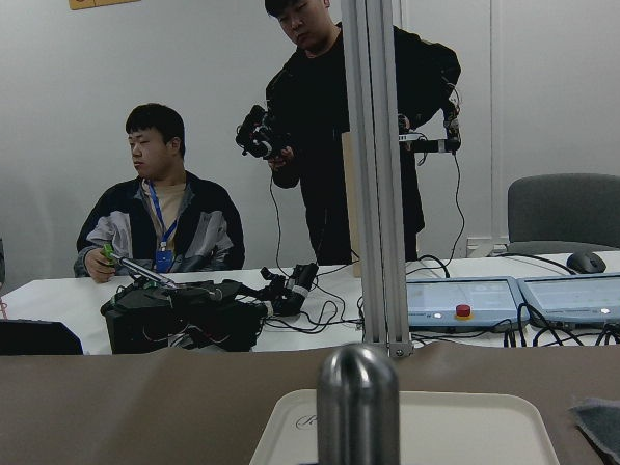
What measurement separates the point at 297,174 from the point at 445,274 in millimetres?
627

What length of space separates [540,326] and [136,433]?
2.488 ft

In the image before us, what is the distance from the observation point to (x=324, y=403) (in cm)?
11.7

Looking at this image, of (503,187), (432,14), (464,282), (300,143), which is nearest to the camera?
(464,282)

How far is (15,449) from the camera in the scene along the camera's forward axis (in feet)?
1.94

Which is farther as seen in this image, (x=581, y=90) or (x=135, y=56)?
(x=135, y=56)

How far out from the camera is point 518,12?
7.609 feet

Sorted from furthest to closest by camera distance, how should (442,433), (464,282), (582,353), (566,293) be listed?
(464,282) > (566,293) > (582,353) > (442,433)

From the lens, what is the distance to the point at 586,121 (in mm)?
2417

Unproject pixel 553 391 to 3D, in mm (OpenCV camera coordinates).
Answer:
(297, 195, 583)

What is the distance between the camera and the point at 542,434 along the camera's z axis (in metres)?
0.50

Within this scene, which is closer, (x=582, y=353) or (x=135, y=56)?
(x=582, y=353)

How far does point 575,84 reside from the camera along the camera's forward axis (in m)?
2.38

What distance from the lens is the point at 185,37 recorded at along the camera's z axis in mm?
2562

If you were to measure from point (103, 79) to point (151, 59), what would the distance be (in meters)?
0.30

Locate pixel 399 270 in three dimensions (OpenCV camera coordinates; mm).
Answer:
(123, 52, 661)

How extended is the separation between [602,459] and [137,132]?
1615mm

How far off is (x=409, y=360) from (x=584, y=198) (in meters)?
1.38

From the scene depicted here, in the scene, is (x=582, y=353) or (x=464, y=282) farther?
(x=464, y=282)

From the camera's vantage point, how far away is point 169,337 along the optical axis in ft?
3.40

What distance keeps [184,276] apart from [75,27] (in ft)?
6.16

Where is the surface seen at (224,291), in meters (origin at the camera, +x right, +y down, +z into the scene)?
(-0.173, 0.120, 0.980)

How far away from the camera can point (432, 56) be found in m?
1.30
